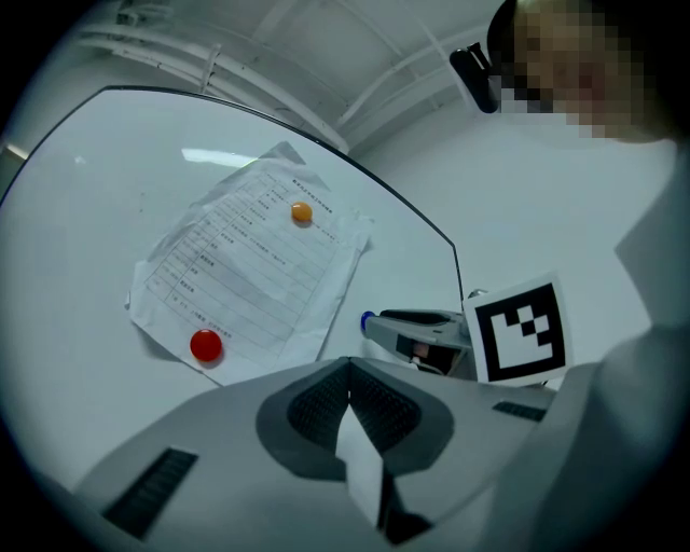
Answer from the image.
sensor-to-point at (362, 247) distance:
25.5cm
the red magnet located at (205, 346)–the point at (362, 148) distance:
231.9cm
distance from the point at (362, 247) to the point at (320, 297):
10.9cm
